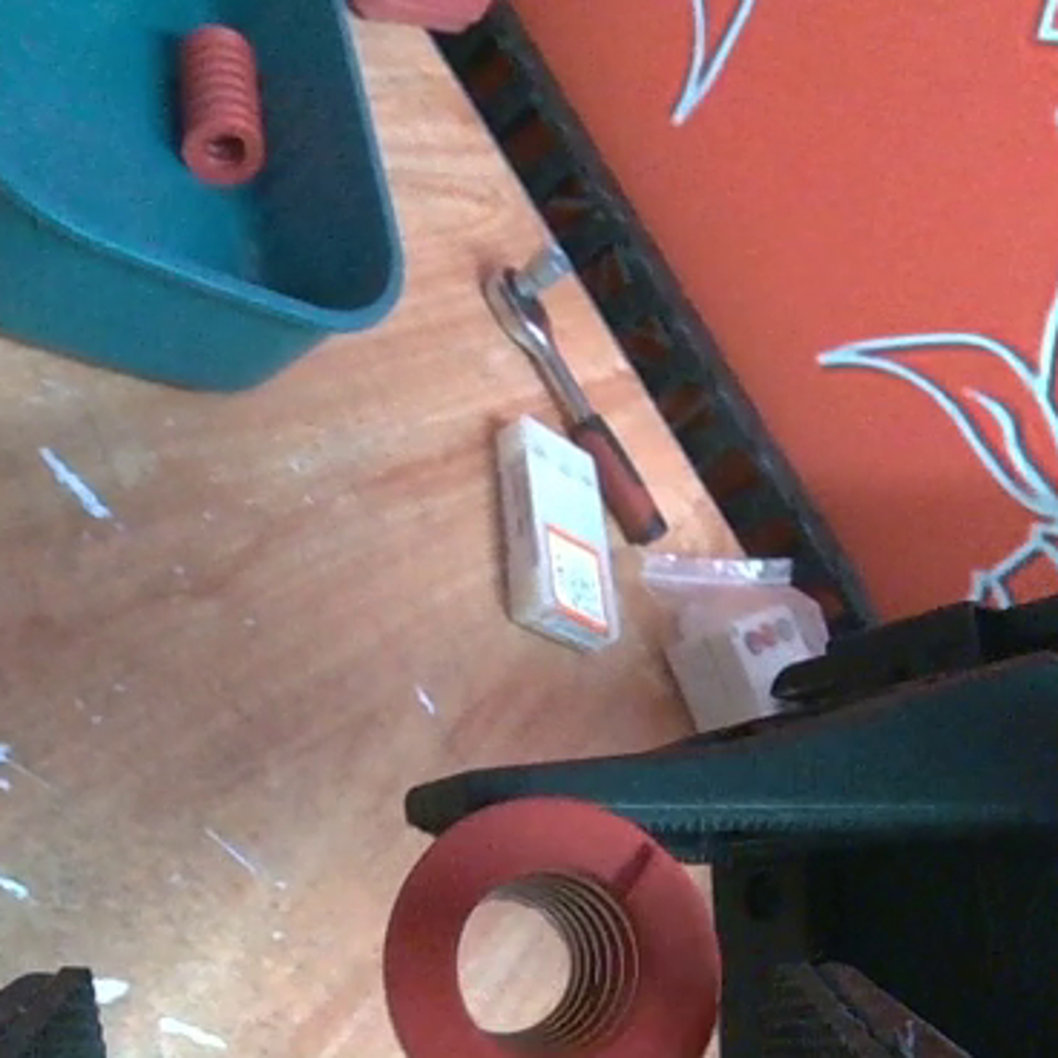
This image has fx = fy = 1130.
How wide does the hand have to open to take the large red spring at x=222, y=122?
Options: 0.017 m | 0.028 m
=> 0.028 m
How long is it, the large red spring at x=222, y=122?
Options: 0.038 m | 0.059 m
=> 0.059 m
